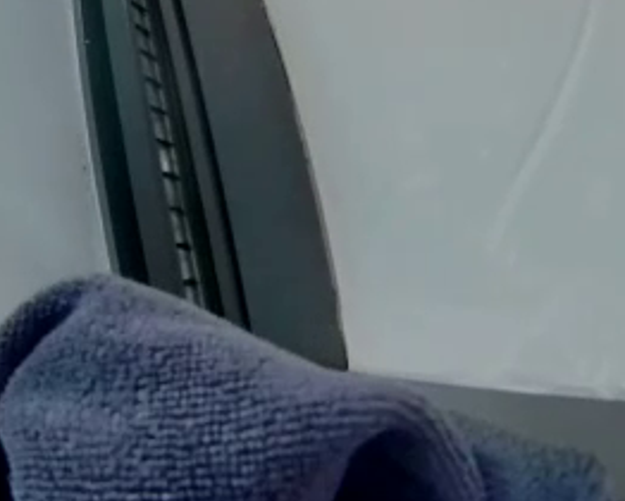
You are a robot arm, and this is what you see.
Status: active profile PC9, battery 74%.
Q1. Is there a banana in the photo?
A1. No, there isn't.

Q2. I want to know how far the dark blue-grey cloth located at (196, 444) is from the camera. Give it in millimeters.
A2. 49 mm

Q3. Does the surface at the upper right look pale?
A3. Yes, the surface at the upper right looks pale.

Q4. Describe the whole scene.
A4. A textured blue-grey cloth fills the lower part of the view. Behind it are pale, smooth surfaces separated by a dark grey strip with grooves and a row of small notches. The image is somewhat blurry.

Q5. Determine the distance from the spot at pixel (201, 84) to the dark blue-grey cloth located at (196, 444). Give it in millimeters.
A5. 157 mm

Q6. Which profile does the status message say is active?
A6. The active profile is PC9.

